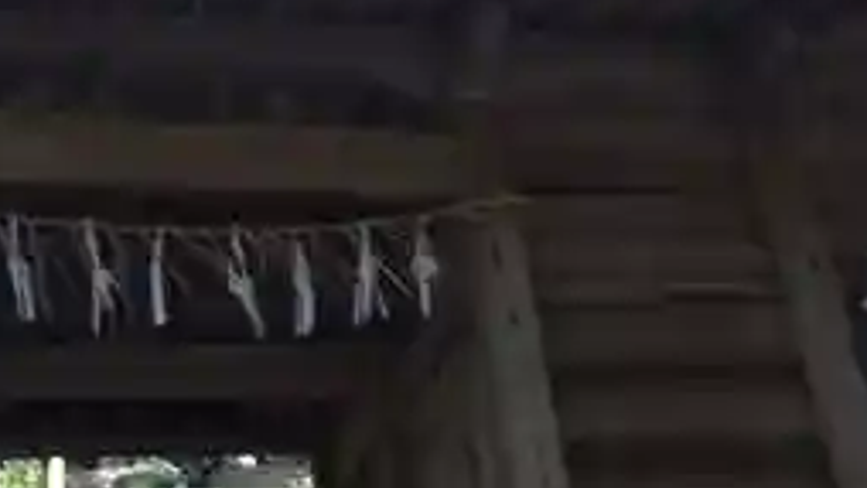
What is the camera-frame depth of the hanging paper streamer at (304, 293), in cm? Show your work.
Opposite edges: (300, 238), (306, 337)
Actual size parallel to the image plane ~ 19.9 cm
Size in pixels = sqrt((306 - 300)**2 + (337 - 238)**2) = 99 px
Focal length ~ 1530 px
Depth = focal length * actual size / size in pixels = 1530 * 19.9 / 99 = 307.5 cm
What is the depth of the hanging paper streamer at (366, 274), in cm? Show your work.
Opposite edges: (367, 224), (364, 324)
Actual size parallel to the image plane ~ 20.1 cm
Size in pixels = sqrt((367 - 364)**2 + (324 - 224)**2) = 100 px
Depth = focal length * actual size / size in pixels = 1530 * 20.1 / 100 = 307.5 cm
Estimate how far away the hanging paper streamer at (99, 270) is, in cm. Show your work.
Opposite edges: (91, 219), (100, 335)
Actual size parallel to the image plane ~ 22.8 cm
Size in pixels = sqrt((100 - 91)**2 + (335 - 219)**2) = 116 px
Depth = focal length * actual size / size in pixels = 1530 * 22.8 / 116 = 300.7 cm
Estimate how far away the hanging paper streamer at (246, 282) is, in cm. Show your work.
Opposite edges: (231, 225), (260, 339)
Actual size parallel to the image plane ~ 24.3 cm
Size in pixels = sqrt((260 - 231)**2 + (339 - 225)**2) = 118 px
Depth = focal length * actual size / size in pixels = 1530 * 24.3 / 118 = 315.1 cm
